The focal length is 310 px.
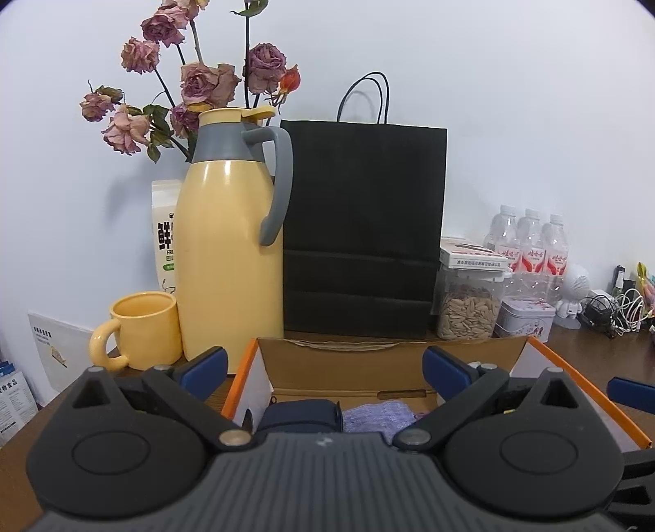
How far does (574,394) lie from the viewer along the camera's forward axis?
2.51 inches

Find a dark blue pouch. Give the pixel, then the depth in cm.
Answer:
(299, 413), 23.2 cm

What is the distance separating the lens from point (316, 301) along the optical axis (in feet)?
1.553

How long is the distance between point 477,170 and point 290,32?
17.90 inches

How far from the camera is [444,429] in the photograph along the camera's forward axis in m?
0.062

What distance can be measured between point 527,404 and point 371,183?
1.321ft

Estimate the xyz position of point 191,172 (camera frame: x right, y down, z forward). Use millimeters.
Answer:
(-154, -116, 314)

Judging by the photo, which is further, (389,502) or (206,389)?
(206,389)

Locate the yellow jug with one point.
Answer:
(229, 262)

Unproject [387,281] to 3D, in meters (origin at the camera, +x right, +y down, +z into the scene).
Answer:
(0.093, 0.012, 0.457)

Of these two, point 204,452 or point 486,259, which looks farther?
point 486,259

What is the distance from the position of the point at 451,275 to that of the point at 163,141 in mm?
483

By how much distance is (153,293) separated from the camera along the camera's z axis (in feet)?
1.271

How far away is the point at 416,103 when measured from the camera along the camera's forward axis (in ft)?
1.593

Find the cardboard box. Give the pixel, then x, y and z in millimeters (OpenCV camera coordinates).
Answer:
[385, 358], at (63, 90, 311)

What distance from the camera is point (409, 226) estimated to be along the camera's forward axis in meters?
0.434

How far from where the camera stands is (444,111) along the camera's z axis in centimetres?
48.4

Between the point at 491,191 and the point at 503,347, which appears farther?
the point at 491,191

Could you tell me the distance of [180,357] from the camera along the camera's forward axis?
0.368m

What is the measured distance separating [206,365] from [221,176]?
0.247 m
